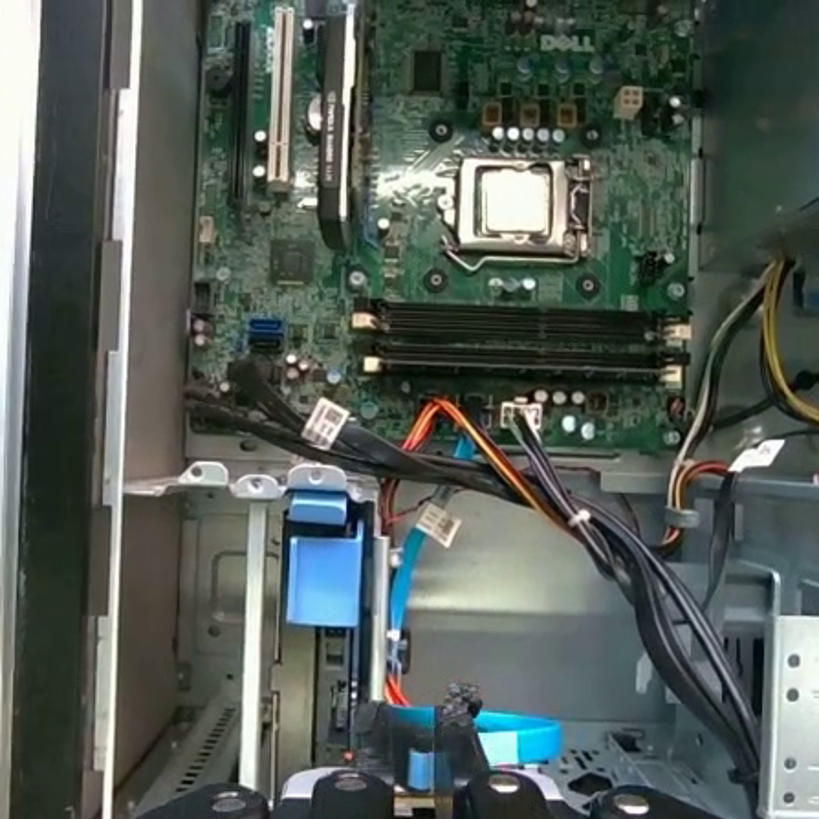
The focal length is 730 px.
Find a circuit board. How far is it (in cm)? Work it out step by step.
Location: (530, 109)
Edges: (198, 213), (687, 227)
Size in the image = √((687 − 198)² + (227 − 213)²) = 489 px
True size ≈ 24.2 cm
Distance = focal length × true size ÷ size in the image = 730 × 24.2 ÷ 489 = 36.1 cm
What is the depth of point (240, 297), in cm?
35.5
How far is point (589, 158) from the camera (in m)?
0.354
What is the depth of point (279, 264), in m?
0.357
